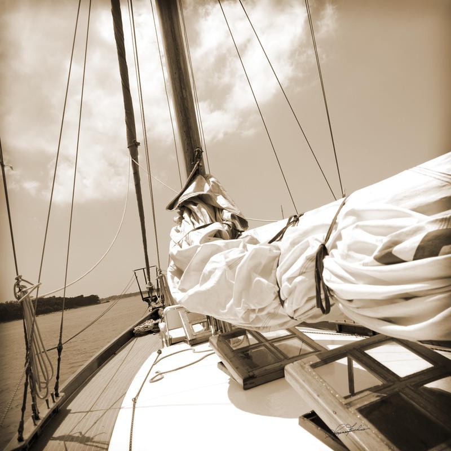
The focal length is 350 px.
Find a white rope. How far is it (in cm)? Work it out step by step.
Position in the image: (36, 347)
Edge pixels: (26, 288), (45, 398)
Span in the image = √((45 − 26)² + (398 − 288)²) = 112 px
True span ≈ 72.8 cm
Distance from the camera = focal length × true span ÷ span in the image = 350 × 72.8 ÷ 112 = 227.5 cm
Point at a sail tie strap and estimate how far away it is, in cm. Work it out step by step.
Position in the image: (320, 268)
Edge pixels: (321, 311), (345, 197)
Span in the image = √((345 − 321)² + (311 − 197)²) = 116 px
True span ≈ 46.2 cm
Distance from the camera = focal length × true span ÷ span in the image = 350 × 46.2 ÷ 116 = 139.4 cm
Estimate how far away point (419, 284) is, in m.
1.054
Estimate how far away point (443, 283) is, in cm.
102.9
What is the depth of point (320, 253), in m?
1.392
